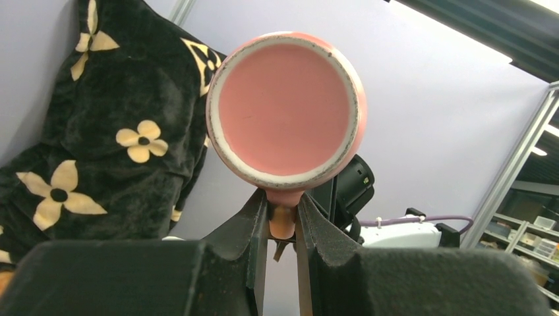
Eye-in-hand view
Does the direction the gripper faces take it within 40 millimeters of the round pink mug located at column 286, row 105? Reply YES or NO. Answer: NO
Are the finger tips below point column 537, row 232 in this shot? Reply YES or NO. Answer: NO
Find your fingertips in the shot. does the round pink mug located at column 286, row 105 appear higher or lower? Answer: higher
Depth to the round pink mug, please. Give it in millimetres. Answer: 107 millimeters
